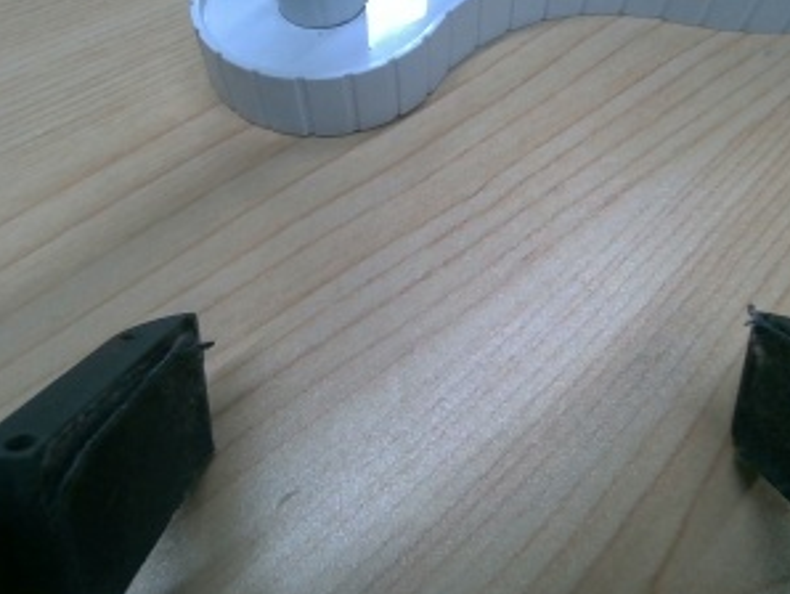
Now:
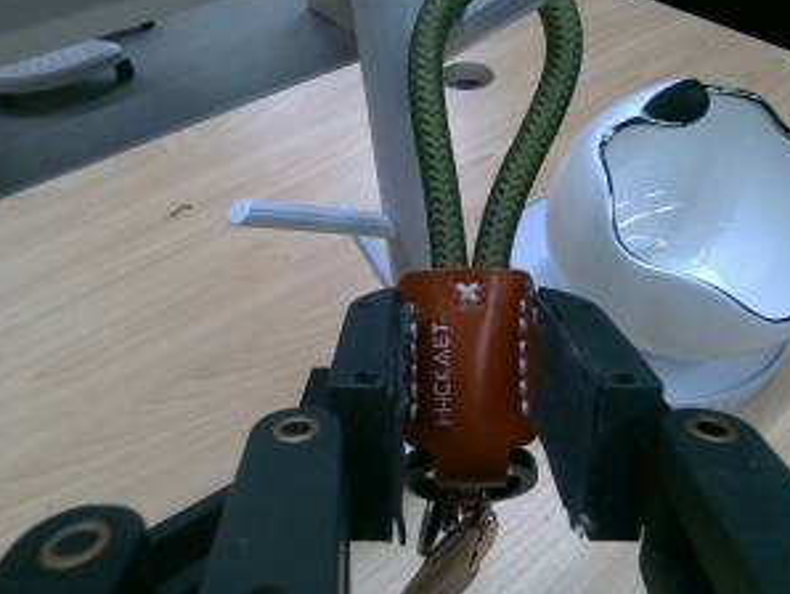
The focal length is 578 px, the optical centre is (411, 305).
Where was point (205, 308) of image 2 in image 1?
out of view
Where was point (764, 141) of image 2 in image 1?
out of view
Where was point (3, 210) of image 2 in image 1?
out of view
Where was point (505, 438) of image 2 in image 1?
moved
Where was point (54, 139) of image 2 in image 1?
out of view
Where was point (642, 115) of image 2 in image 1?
out of view
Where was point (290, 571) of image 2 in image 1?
on the gripper
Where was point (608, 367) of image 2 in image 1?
on the gripper
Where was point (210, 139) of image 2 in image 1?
out of view
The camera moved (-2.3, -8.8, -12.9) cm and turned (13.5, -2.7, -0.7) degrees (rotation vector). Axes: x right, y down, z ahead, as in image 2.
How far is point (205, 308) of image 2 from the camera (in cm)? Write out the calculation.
Same point in image 1: out of view, so can't triangulate
Estimated depth ≈ 33.7 cm
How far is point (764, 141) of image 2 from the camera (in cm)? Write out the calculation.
Same point in image 1: out of view, so can't triangulate
Estimated depth ≈ 27.7 cm
